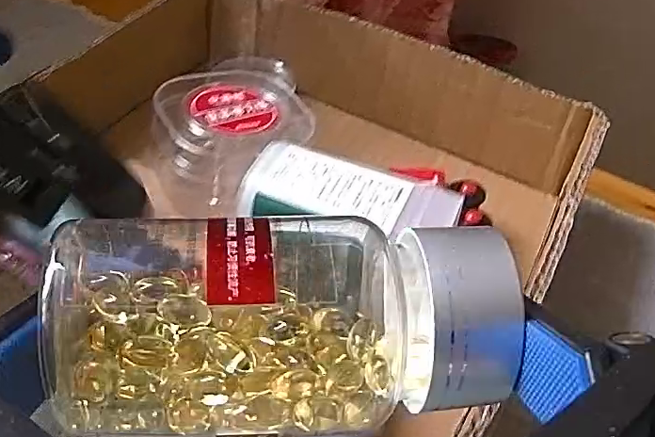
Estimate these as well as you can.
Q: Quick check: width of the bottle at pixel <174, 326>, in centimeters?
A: Probably around 4cm.
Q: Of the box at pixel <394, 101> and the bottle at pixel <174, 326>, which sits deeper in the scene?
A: It would be the box.
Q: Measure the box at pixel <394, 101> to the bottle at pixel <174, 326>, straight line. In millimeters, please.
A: It comes to 306mm.
